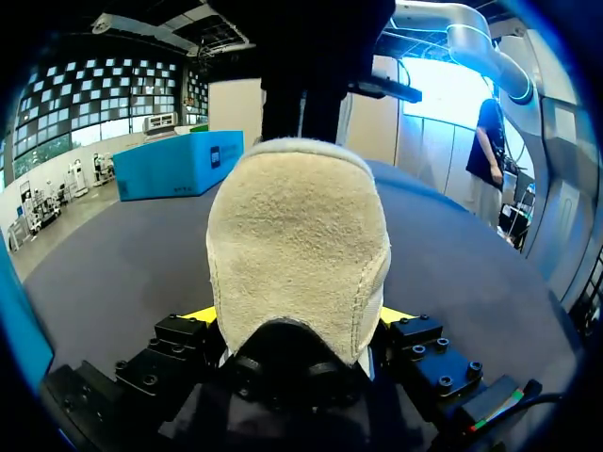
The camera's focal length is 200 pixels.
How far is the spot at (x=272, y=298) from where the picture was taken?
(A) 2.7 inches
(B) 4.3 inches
A
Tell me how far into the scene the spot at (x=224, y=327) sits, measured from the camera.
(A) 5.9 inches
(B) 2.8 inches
B
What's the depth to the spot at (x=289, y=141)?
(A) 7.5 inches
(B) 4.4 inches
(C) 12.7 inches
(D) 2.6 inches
D
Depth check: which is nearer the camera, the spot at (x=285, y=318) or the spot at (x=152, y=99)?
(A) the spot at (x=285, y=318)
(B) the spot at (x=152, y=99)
A
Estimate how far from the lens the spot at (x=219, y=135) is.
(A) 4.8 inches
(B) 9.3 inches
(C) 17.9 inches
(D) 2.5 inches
C
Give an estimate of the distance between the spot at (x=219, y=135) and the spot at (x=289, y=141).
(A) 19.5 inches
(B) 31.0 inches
A
